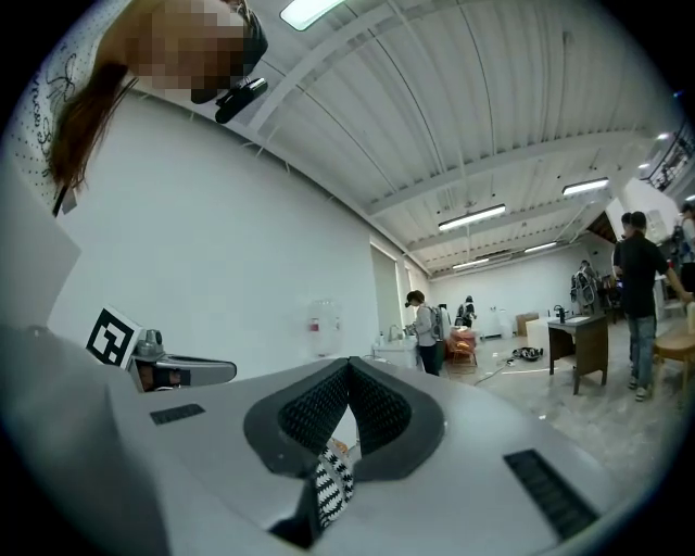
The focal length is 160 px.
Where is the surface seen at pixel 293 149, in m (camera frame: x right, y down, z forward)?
(-0.570, -1.341, 1.397)

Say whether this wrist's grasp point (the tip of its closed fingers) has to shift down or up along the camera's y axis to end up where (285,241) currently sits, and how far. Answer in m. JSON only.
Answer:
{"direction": "up", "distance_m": 0.379}

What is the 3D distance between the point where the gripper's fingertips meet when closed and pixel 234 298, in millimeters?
1126

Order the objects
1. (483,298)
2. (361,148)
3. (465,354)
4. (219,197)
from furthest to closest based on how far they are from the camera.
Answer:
(483,298)
(465,354)
(361,148)
(219,197)

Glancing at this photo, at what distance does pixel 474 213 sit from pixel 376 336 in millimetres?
2476

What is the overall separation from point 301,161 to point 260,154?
0.424 metres

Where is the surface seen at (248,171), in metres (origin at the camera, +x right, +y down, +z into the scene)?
(-0.887, -0.950, 1.162)

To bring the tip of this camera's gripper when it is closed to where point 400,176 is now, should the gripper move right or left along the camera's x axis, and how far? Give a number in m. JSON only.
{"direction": "right", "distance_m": 0.689}

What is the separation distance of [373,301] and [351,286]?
0.512 meters

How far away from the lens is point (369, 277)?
2424mm

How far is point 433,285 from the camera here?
16.119 ft

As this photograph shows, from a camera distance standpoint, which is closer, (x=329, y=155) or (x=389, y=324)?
(x=329, y=155)

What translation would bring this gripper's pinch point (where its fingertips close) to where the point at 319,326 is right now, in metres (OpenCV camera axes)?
(-0.218, 0.316, 1.128)

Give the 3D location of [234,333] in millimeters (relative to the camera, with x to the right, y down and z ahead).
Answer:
(-731, 352, 895)

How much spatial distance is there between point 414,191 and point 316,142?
1.405 metres

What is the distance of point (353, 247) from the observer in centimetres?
224.1

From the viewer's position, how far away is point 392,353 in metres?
1.894

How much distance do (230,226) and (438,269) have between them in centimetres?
524.5

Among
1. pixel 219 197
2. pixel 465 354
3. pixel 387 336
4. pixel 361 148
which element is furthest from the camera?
pixel 465 354

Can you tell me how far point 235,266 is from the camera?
0.993m

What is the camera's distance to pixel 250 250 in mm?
1101

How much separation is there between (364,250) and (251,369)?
2.072m

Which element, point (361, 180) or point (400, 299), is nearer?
point (361, 180)

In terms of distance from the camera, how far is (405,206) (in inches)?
100.48

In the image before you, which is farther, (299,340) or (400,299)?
(400,299)

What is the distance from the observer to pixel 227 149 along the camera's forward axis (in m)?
1.007

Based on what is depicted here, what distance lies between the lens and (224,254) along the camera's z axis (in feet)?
3.098
